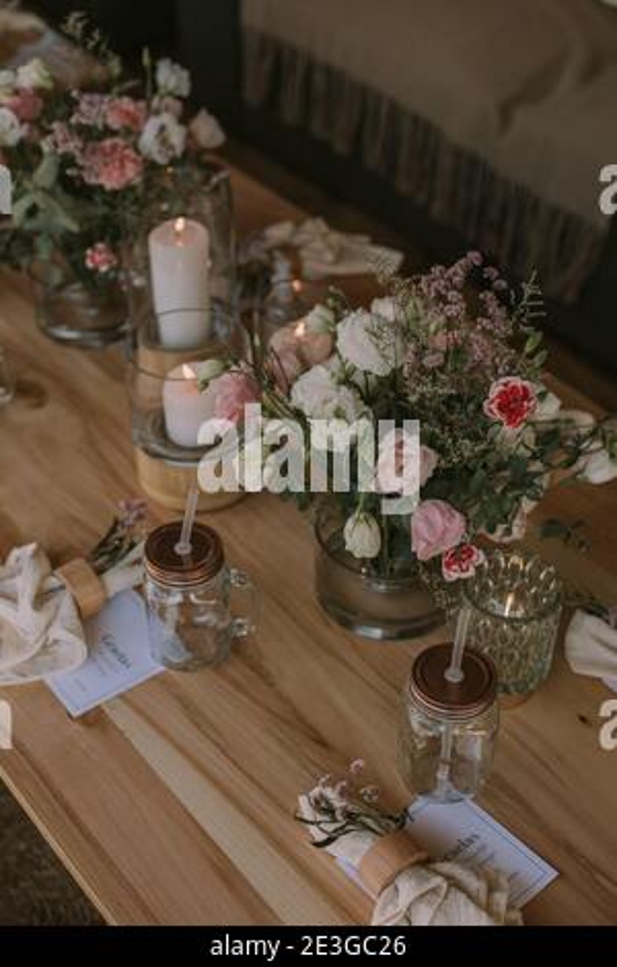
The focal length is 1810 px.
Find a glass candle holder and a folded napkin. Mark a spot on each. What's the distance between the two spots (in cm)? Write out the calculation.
Glass candle holder: at (515, 618), depth ≈ 146.0 cm
Folded napkin: at (404, 867), depth ≈ 137.4 cm
Offset across the image ≈ 20.5 cm
Depth offset = 146.0 - 137.4 = 8.6 cm
Straight-line distance = √(offset across the image² + depth offset²) = √(20.5² + 8.6²) = 22.2 cm
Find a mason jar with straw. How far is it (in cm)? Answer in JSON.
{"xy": [449, 721], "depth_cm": 138.4}
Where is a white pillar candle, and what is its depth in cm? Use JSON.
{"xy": [182, 282], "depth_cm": 177.3}
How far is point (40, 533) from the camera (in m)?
1.686
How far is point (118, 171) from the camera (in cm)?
181.0
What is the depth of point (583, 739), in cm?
150.1
